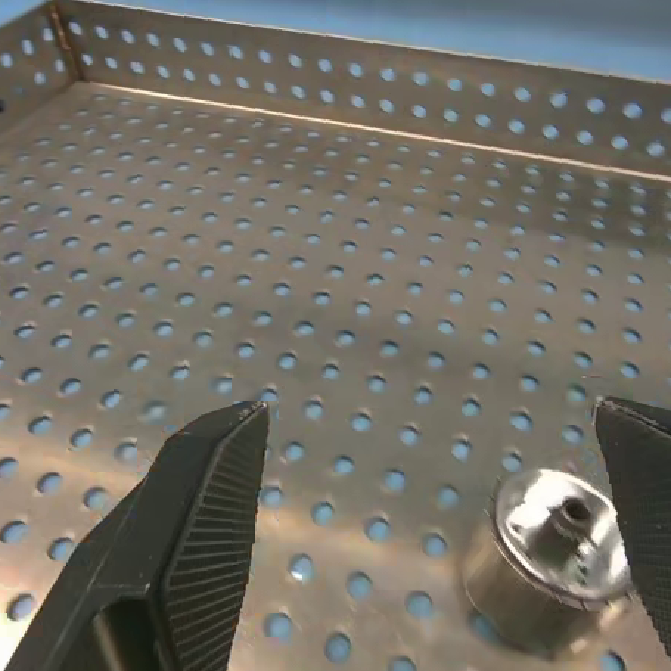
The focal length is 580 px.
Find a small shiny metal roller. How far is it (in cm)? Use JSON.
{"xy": [544, 568], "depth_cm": 12.6}
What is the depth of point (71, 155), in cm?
29.6
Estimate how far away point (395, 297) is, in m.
0.23
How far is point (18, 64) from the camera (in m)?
0.30
